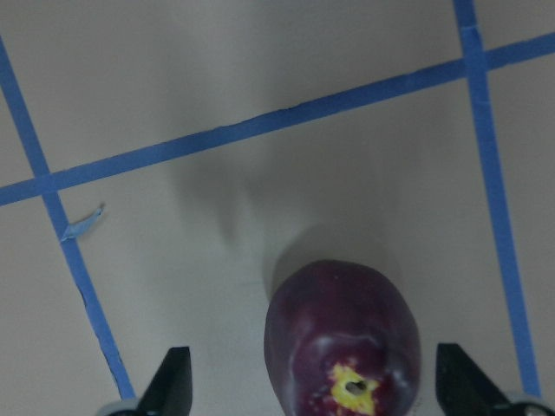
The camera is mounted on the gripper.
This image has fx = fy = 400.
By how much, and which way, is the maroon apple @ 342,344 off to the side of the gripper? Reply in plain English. Maybe 1.3 cm right.
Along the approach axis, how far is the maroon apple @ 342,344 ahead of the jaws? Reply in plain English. Around 0.8 cm forward.
